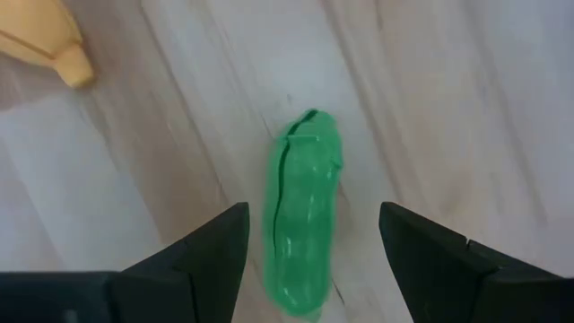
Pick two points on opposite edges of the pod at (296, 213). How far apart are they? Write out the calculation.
True size: about 2.9 cm
Opposite edges: (263, 210), (335, 217)
Size in pixels = sqrt((335 - 263)^2 + (217 - 210)^2) = 72 px
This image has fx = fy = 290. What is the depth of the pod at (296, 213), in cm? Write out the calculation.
Depth = focal length * true size / size in pixels = 290 * 2.9 / 72 = 11.7 cm
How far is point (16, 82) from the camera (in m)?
0.12
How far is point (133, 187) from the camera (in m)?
0.13
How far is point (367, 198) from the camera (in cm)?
14.4
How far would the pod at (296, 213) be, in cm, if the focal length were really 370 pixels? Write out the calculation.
Depth = focal length * true size / size in pixels = 370 * 2.9 / 72 = 14.9 cm
